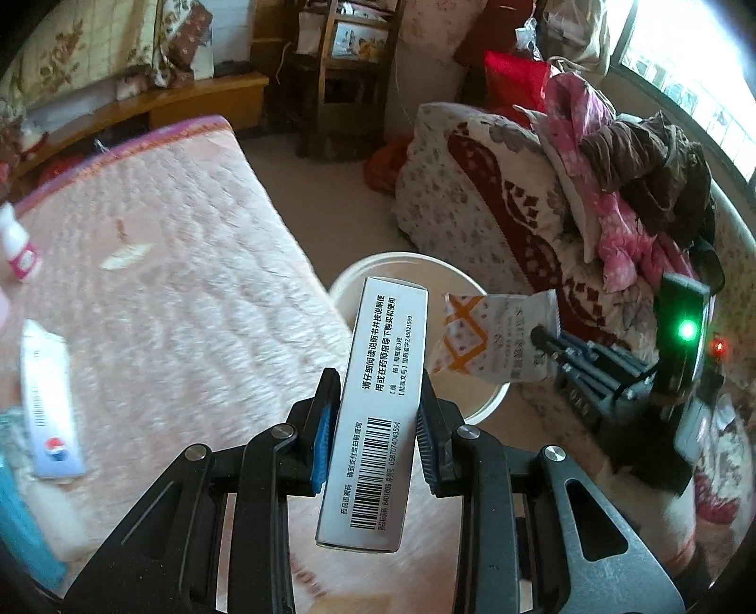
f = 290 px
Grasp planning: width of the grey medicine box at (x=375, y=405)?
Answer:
2.5 centimeters wide.
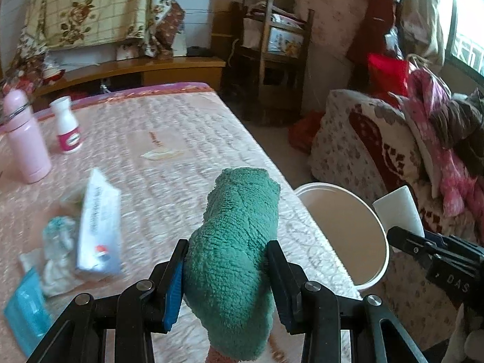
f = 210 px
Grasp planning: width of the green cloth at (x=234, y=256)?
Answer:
3.8 centimeters wide.
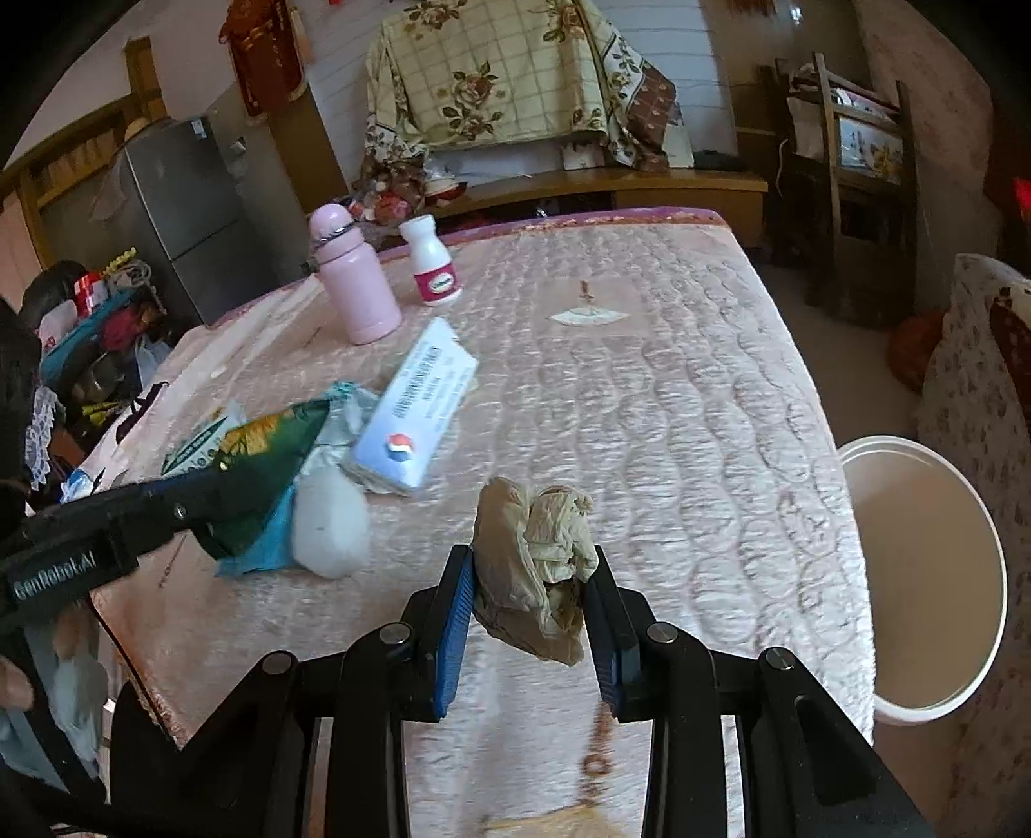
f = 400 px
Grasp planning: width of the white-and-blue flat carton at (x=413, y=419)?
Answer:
4.7 centimeters wide.
